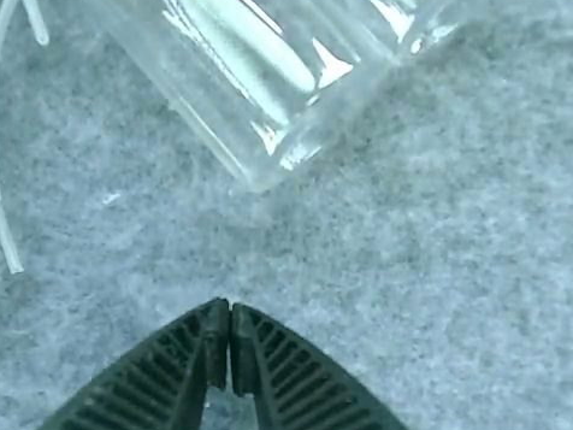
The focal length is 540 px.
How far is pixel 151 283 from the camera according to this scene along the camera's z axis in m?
0.137

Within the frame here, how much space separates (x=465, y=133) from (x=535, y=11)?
3.7cm

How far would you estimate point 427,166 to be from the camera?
0.138 meters

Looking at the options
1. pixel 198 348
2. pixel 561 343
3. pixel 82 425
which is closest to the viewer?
pixel 82 425

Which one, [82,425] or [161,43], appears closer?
[82,425]

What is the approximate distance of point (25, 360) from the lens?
0.446 feet

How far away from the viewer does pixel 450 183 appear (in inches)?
5.40

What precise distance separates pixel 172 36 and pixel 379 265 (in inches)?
3.23

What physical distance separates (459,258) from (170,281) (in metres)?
0.072

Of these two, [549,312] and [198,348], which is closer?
[198,348]

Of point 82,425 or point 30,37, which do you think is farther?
point 30,37

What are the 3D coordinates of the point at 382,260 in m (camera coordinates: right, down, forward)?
(0.024, 0.011, 0.135)

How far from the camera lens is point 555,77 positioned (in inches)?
5.49

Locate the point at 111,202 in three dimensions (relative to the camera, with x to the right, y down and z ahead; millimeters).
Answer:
(-46, -3, 141)

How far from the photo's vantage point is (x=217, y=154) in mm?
141

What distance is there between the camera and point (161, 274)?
5.41 inches

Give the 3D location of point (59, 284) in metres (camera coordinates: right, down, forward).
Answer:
(-0.058, 0.018, 0.138)

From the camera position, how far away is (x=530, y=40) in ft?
0.463

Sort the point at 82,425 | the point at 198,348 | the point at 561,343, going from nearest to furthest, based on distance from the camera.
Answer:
the point at 82,425
the point at 198,348
the point at 561,343

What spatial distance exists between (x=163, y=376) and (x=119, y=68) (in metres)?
0.087

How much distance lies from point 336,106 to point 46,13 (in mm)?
85

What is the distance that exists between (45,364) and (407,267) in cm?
9.4

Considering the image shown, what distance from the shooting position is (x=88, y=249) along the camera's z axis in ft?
0.457
